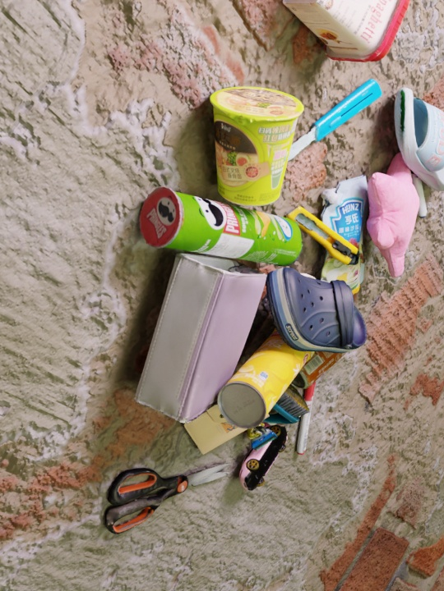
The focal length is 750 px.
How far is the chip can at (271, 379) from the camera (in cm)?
106.6
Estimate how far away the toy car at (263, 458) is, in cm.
122.9
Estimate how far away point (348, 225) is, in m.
1.164
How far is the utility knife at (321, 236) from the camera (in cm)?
112.6
